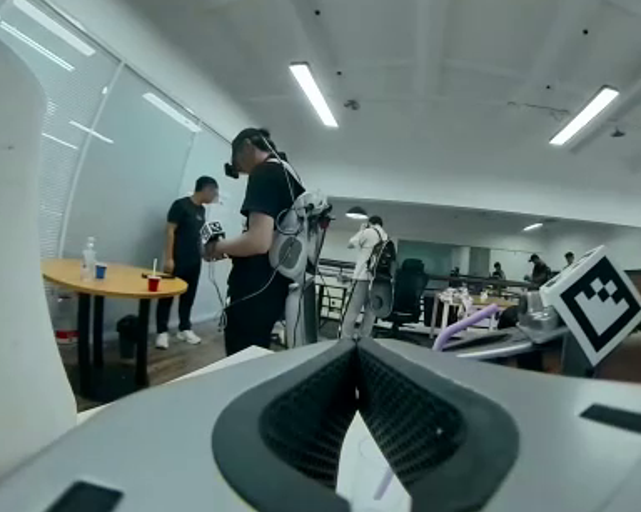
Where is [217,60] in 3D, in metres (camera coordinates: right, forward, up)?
(-1.363, 2.501, 2.380)

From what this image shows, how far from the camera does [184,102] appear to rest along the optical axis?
7.538 ft

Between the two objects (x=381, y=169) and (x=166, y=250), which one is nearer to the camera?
(x=166, y=250)

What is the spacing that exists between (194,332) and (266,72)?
364.7 cm

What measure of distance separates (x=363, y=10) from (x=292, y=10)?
80.0 centimetres

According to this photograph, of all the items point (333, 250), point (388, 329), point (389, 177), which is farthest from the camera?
point (333, 250)

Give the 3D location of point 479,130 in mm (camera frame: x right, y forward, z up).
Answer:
(2849, 3606, 2197)

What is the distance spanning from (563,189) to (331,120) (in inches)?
167.63

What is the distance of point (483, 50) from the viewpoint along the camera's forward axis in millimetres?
2070

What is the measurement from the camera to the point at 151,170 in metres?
2.169

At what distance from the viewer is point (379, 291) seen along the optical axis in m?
2.796

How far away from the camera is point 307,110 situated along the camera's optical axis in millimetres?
3974

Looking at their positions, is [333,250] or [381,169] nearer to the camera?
[381,169]

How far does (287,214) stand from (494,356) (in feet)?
2.970

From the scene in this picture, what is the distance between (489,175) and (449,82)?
1785mm

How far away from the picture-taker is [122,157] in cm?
184.8

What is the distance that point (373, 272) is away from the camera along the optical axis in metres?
2.738

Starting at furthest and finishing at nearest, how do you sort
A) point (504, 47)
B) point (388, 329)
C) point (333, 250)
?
point (333, 250)
point (388, 329)
point (504, 47)

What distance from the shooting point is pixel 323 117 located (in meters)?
3.039

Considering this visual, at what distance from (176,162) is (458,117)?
422.4 centimetres

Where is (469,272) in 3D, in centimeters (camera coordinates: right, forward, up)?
(327.3, 502.1, -44.9)

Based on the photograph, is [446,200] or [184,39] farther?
[446,200]

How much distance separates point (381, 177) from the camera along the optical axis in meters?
4.192
